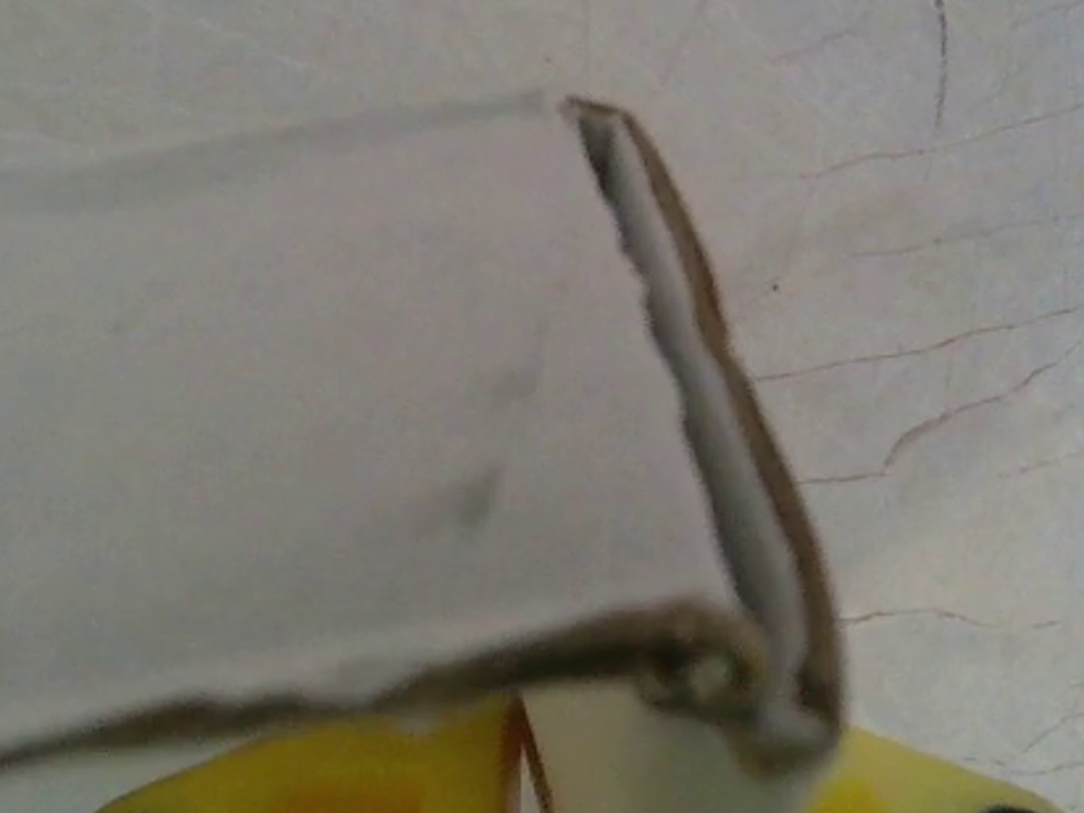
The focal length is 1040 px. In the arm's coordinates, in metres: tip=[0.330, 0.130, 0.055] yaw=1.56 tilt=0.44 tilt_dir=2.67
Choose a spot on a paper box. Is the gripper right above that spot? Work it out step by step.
Paper box: pixel (174, 424)
Where the gripper would land: (503, 568)
Gap right in the picture ≈ -0.037 m
Gap up in the picture ≈ 0.024 m
Picture right, in the arm's axes = (cos(yaw), sin(yaw)) = (cos(1.56), sin(1.56)) = (0.011, 1.000)
Picture up, in the arm's axes = (-sin(yaw), cos(yaw)) = (-1.000, 0.011)
Move = gap right · picture right + gap up · picture up = -0.037 · (0.011, 1.000) + 0.024 · (-1.000, 0.011) = (-0.024, -0.037) m
New position = tip + move = (0.330, 0.130) + (-0.024, -0.037) = (0.306, 0.093) m
Length of the move = √((-0.024)² + (-0.037)²) = 0.044 m
Lined up (within 0.02 m)? 0.044 ≥ 0.02, so no
